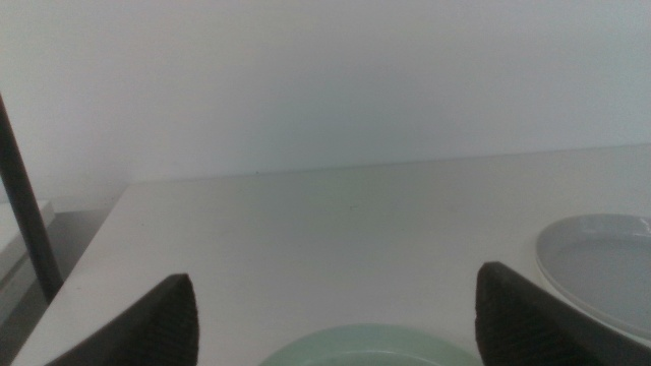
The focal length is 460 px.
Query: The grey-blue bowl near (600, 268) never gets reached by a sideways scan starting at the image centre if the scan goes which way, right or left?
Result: left
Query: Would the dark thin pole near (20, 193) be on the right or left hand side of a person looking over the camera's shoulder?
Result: left
